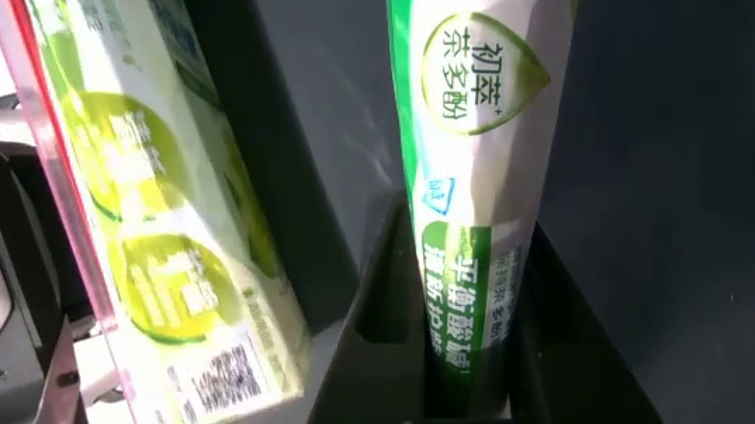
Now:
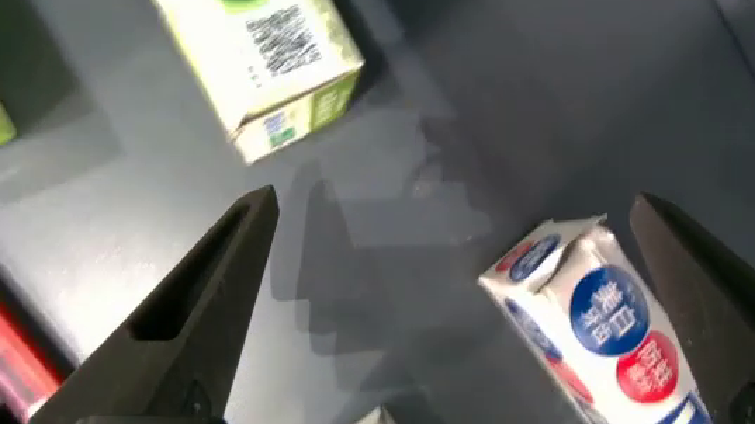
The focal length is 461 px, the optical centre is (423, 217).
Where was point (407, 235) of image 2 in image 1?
out of view
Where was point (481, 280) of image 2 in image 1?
out of view
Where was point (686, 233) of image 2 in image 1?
on the gripper
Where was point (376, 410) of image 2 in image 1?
out of view
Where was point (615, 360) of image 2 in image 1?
out of view
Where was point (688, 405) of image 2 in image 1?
out of view
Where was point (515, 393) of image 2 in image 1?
out of view
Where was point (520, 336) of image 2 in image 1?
out of view
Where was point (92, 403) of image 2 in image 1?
on the gripper
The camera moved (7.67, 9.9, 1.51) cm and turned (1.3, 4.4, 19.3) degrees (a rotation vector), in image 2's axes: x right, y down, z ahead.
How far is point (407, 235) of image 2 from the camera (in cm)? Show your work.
In image 1: out of view, so can't triangulate
Depth ≈ 17.5 cm
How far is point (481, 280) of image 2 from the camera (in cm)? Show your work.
In image 1: out of view, so can't triangulate
Depth ≈ 17.9 cm
